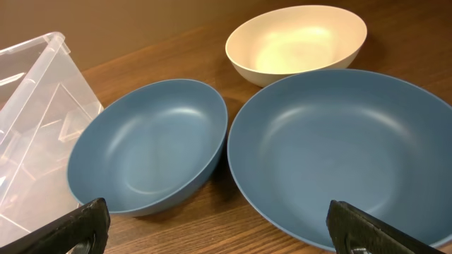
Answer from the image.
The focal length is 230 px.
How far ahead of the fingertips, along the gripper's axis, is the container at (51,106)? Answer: Roughly 19.0 cm.
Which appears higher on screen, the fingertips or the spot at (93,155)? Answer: The spot at (93,155).
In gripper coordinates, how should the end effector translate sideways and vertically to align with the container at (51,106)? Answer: 21.3 cm left / 2.2 cm down.
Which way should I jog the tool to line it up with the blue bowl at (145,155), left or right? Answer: Left.
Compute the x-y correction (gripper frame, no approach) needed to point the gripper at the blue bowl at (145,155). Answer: 10.8 cm left / 9.4 cm down.
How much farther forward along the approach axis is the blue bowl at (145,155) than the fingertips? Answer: Roughly 19.4 cm.
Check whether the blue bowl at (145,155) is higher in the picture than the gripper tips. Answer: Yes.
